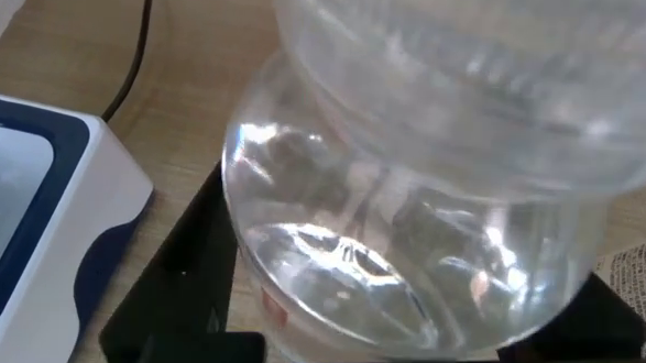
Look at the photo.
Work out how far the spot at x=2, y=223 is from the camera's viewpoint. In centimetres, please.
14.1
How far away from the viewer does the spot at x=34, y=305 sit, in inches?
5.2
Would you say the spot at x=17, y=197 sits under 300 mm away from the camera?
Yes.
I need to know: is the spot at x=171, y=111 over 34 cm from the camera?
No.
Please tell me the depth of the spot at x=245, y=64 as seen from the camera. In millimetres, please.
269
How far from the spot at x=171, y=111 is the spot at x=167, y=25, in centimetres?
8.2
